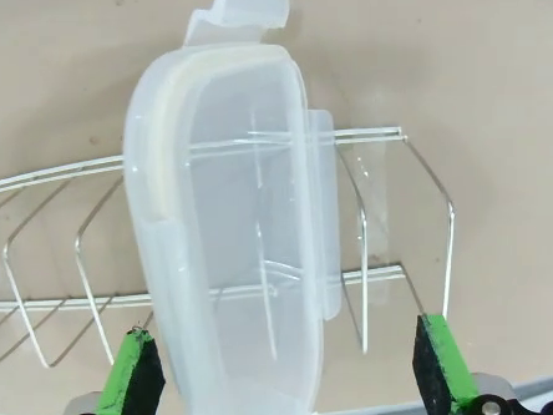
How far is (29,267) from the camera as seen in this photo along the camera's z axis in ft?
0.93

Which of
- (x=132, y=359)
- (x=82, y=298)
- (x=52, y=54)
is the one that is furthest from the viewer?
(x=82, y=298)

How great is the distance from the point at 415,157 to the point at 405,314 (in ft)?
0.35

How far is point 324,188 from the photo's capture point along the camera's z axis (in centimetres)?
25.4

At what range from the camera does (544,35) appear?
8.78 inches

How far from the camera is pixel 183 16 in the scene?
0.752 ft

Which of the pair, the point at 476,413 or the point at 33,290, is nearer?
the point at 476,413

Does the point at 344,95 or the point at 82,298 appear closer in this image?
the point at 344,95

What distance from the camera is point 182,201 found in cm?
9.9

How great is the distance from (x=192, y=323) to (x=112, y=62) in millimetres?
188

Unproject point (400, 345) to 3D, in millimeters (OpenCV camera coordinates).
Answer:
(85, 95, 295)

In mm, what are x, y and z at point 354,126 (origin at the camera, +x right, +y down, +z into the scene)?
(43, -45, 247)

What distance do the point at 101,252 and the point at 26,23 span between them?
15.2 cm

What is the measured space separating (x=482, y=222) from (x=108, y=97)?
0.24 m

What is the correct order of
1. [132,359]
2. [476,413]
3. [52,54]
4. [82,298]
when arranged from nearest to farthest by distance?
[476,413]
[132,359]
[52,54]
[82,298]

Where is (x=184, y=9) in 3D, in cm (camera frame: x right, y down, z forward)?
(-5.0, -10.7, 22.8)

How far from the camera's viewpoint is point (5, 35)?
0.23 meters

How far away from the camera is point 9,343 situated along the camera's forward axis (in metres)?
0.31

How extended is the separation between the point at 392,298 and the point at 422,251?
0.04 meters

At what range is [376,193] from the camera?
0.26m

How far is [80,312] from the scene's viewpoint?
0.962 ft
